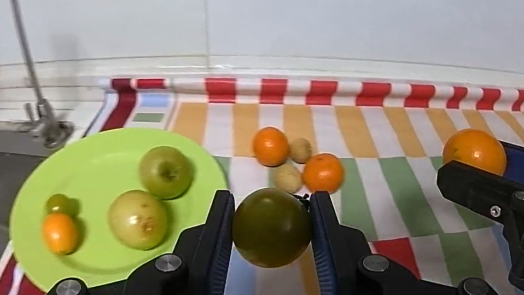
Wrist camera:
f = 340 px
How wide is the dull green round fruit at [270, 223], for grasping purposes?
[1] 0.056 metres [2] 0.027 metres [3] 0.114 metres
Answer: 2
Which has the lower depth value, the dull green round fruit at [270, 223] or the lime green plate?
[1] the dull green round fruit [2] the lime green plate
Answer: 1
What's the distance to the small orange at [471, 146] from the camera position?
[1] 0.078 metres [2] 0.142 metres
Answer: 2
